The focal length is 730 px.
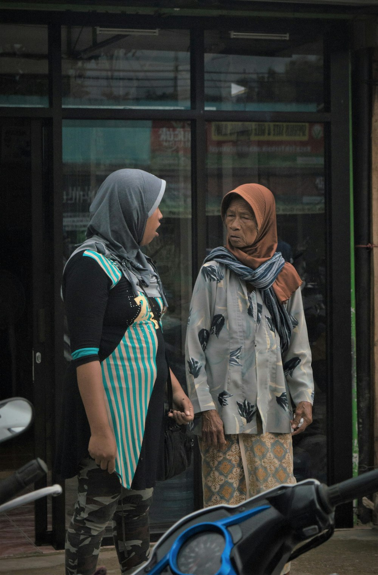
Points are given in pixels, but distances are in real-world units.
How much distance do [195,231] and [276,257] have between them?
4.14 feet

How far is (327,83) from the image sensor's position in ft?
16.0

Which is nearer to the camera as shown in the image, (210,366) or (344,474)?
(210,366)

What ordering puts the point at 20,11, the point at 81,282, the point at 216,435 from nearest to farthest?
the point at 81,282, the point at 216,435, the point at 20,11

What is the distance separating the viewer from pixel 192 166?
4.75 metres

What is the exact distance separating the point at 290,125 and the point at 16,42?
1833 mm

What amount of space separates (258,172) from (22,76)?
162cm

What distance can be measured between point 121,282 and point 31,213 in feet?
6.16

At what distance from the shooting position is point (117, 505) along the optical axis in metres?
2.98

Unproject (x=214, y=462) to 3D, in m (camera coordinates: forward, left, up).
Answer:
(3.32, -0.12, -0.80)

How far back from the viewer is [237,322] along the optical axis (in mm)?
3363

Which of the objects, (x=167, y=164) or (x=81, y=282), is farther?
(x=167, y=164)

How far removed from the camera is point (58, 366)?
449cm

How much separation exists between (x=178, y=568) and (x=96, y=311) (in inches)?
53.8

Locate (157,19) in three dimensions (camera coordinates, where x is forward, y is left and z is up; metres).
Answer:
(4.62, 0.20, 1.69)

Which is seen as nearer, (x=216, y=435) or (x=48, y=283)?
(x=216, y=435)

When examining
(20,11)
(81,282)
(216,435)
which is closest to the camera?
(81,282)

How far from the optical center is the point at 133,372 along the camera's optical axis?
2896 millimetres

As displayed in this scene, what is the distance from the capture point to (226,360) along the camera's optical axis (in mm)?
3357

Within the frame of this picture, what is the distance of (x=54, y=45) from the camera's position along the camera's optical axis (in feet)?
14.6

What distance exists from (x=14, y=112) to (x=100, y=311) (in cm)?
213

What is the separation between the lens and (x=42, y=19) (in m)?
4.45

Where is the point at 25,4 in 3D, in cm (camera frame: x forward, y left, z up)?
(440, 98, 171)
